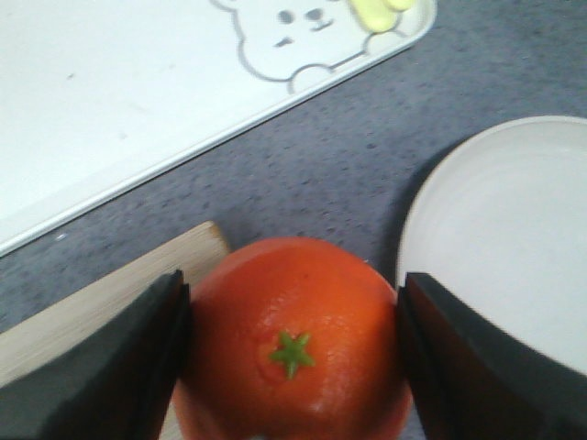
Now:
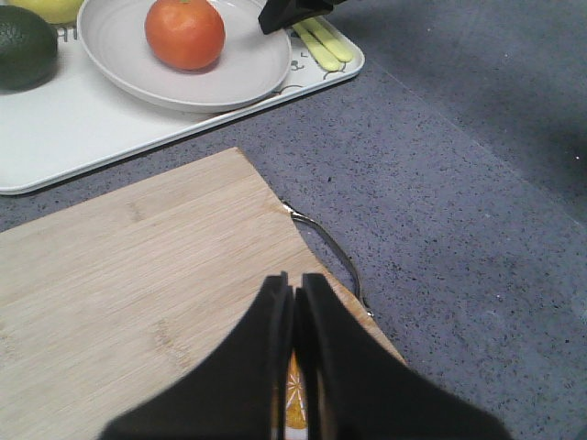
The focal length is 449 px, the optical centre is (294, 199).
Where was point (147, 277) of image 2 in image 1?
out of view
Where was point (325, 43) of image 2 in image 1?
out of view
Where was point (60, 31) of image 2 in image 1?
out of view
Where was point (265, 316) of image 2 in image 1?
on the gripper
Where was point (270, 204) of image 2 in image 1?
hidden
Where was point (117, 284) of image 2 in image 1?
out of view
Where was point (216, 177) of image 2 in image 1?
hidden
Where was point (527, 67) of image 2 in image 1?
out of view
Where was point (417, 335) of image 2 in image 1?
out of view
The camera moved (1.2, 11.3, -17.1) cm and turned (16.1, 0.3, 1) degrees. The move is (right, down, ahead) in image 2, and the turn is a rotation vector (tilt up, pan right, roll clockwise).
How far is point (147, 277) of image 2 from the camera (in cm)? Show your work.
Same point in image 1: out of view, so can't triangulate
Estimated depth ≈ 29.9 cm
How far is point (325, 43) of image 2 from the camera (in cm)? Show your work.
Same point in image 1: out of view, so can't triangulate
Estimated depth ≈ 50.4 cm
